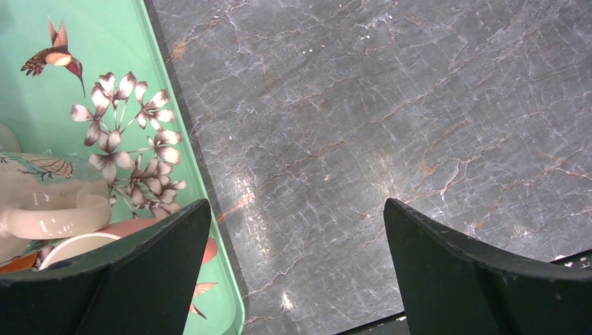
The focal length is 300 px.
- Let me know the depth of the mint-green tray seen at column 48, row 112. (Unit: mm)
- 300 millimeters
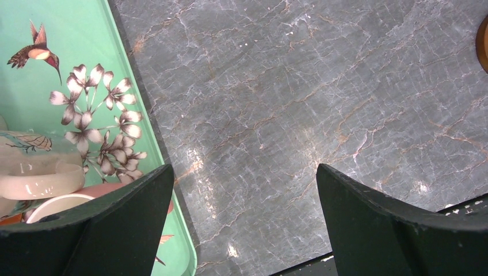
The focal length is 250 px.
- Let me know the depth of the mint-green tray seen at column 39, row 100. (Unit: mm)
- 300 millimeters
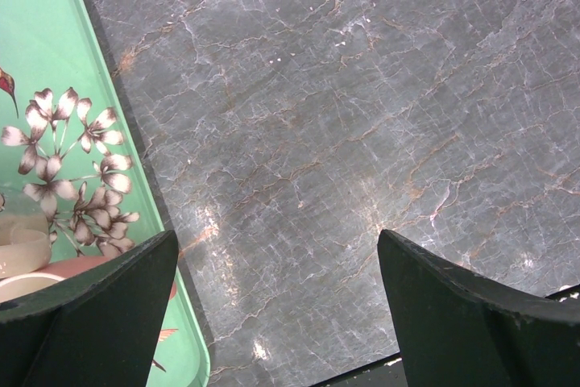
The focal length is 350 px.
- Let me know the depth of the mint-green tray seen at column 49, row 56. (Unit: mm)
- 299 millimeters
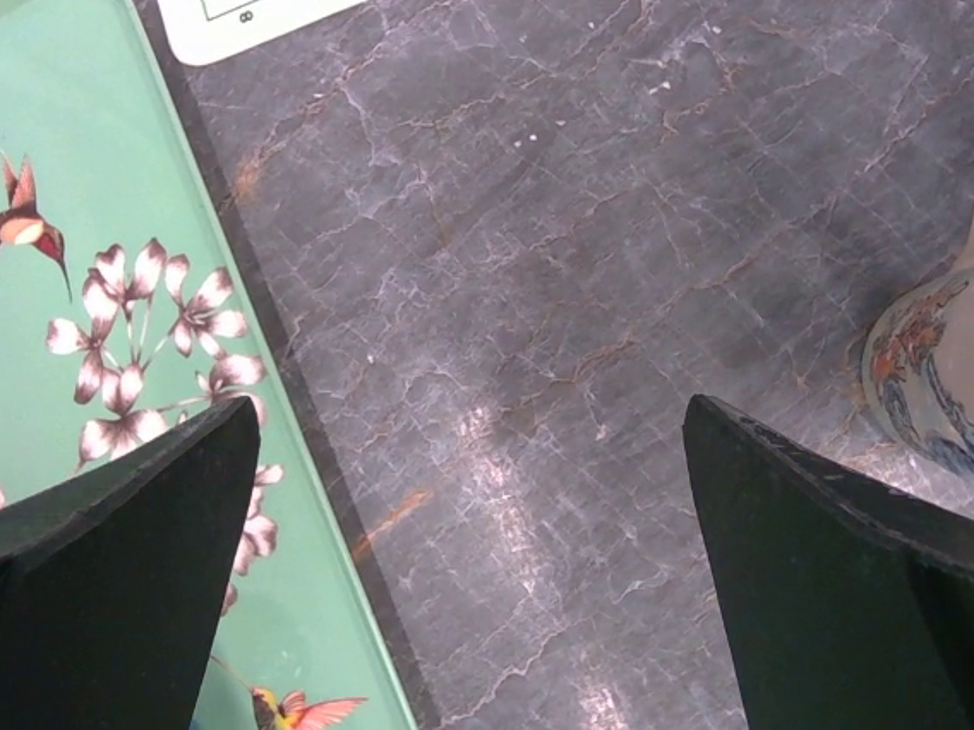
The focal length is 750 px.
- Let me know the depth of the mint-green tray seen at column 16, row 71. (Unit: mm)
- 365 millimeters
